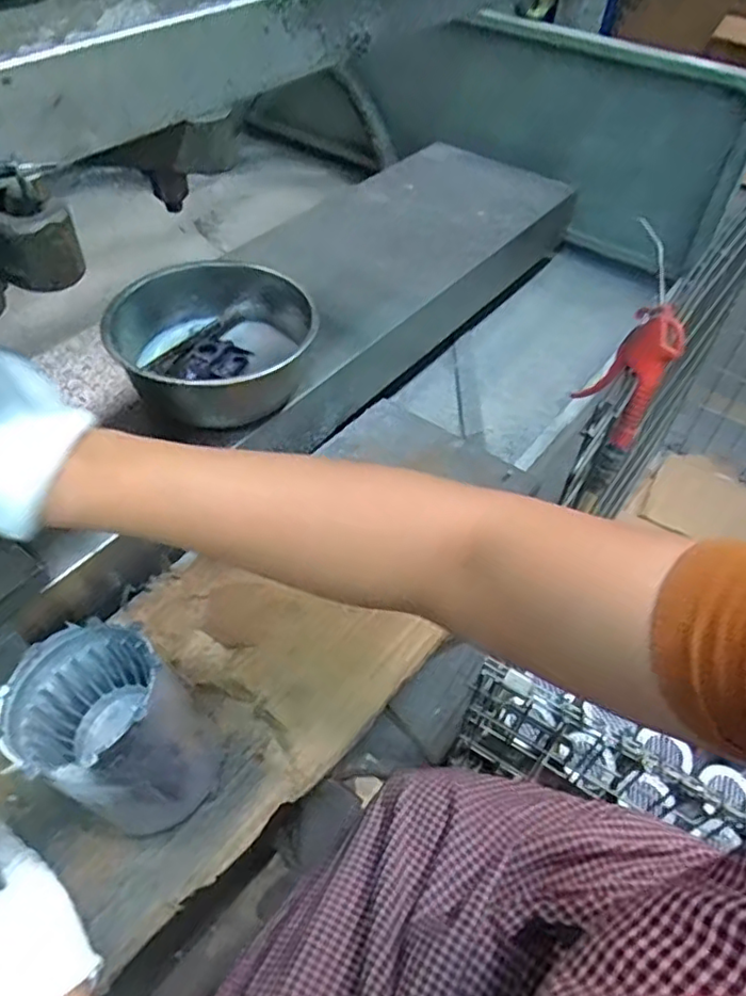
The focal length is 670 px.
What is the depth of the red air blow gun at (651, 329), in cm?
65.7
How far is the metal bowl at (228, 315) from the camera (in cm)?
63.7
